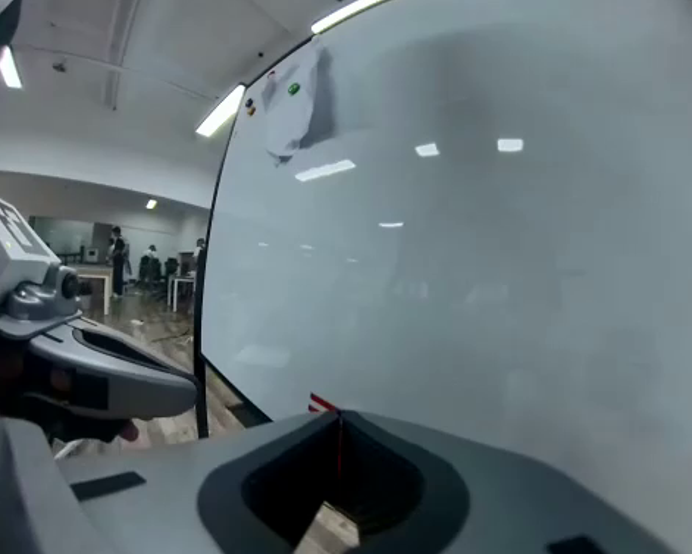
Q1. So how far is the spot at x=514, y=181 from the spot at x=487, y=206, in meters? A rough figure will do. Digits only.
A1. 0.04

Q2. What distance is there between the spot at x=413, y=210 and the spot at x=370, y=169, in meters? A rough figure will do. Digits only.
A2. 0.09

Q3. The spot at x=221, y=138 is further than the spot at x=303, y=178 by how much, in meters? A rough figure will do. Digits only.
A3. 2.87

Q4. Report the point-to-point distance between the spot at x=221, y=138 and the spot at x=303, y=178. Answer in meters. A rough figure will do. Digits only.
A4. 4.16

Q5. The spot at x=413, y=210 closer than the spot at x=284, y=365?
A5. yes

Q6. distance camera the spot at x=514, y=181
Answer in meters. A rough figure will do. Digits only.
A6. 0.18

